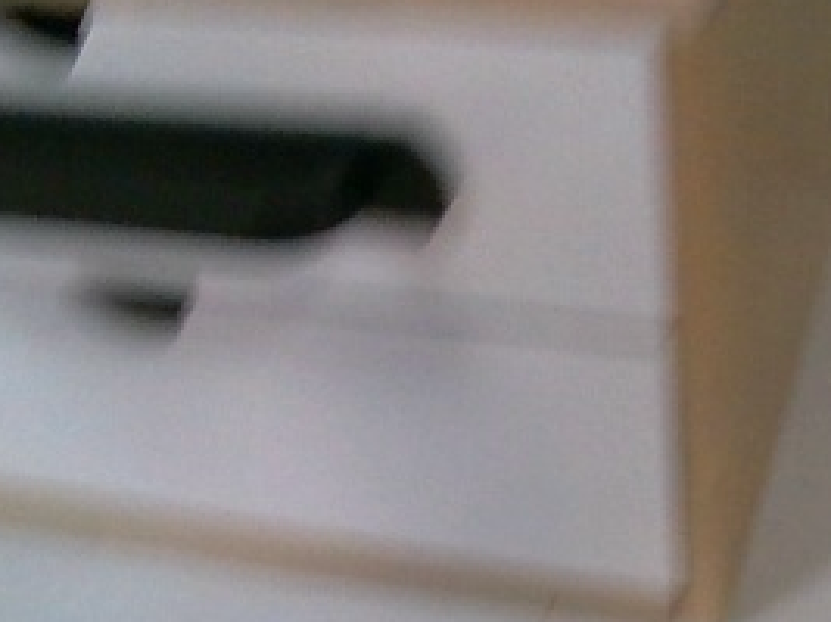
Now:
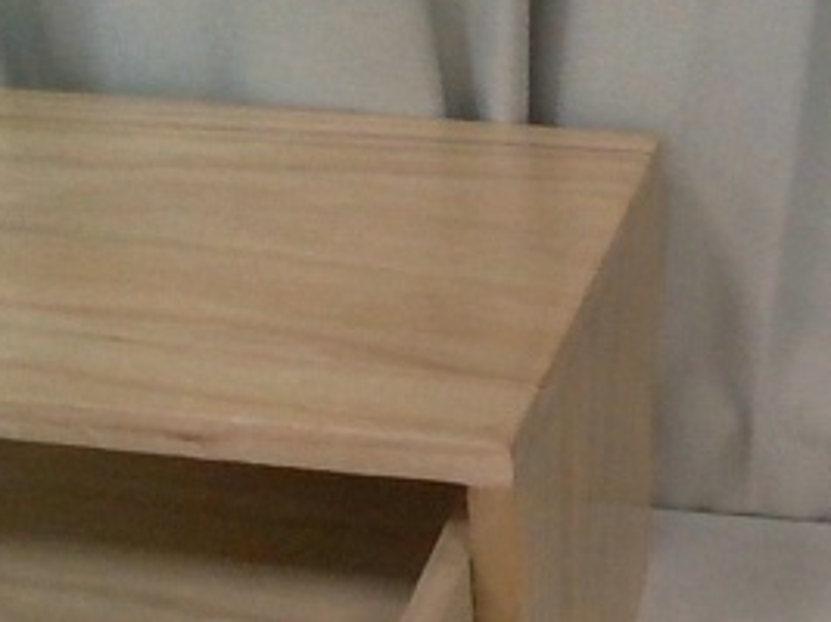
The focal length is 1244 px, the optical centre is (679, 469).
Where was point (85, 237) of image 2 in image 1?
out of view
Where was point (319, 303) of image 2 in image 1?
out of view
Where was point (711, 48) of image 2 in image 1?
out of view
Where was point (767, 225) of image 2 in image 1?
out of view
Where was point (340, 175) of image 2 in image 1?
out of view
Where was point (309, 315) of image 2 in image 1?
out of view
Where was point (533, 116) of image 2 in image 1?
out of view
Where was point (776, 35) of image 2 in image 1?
out of view
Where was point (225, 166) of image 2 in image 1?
out of view
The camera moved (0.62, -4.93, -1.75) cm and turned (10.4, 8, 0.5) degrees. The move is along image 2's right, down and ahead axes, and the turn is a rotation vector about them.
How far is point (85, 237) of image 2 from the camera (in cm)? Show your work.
Same point in image 1: out of view, so can't triangulate
Depth ≈ 39.5 cm
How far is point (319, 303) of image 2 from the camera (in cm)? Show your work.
Same point in image 1: out of view, so can't triangulate
Depth ≈ 35.8 cm
